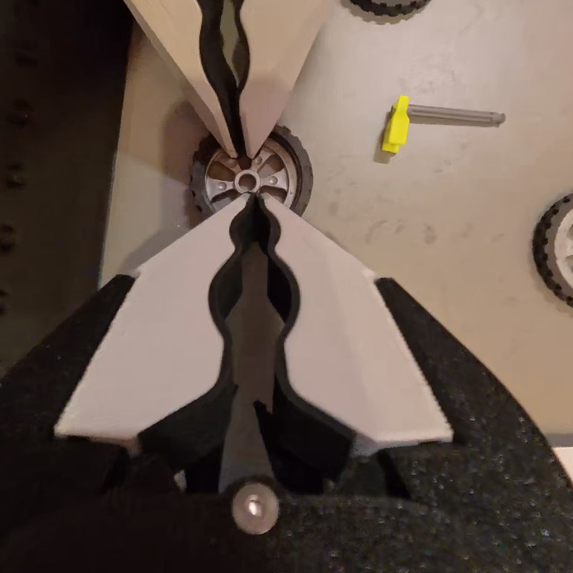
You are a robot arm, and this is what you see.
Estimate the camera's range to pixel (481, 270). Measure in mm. I'd estimate 161mm.
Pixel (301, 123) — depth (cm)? 15.5cm from the camera.
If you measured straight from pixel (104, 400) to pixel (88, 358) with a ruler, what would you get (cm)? About 1.1cm.
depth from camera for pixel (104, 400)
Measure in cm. Estimated at 6.9cm.
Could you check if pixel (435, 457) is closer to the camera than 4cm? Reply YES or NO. NO
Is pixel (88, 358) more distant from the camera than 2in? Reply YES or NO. YES
